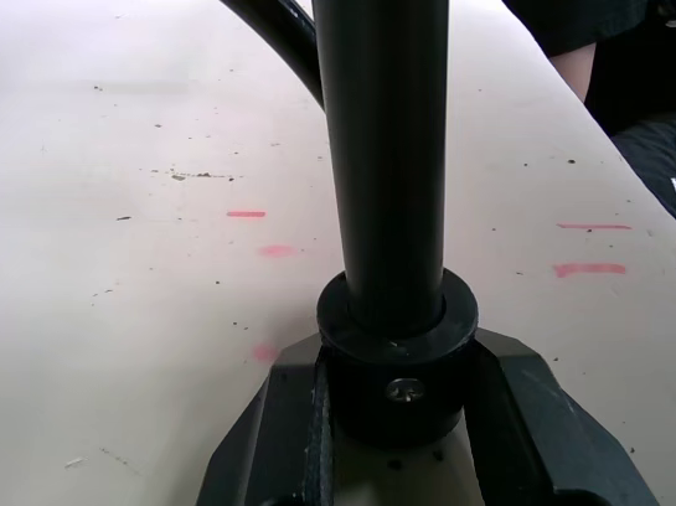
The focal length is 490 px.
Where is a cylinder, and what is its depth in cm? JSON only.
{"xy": [381, 48], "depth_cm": 5.8}
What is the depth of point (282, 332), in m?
0.115
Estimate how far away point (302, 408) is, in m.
0.069
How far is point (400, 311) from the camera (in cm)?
7.9
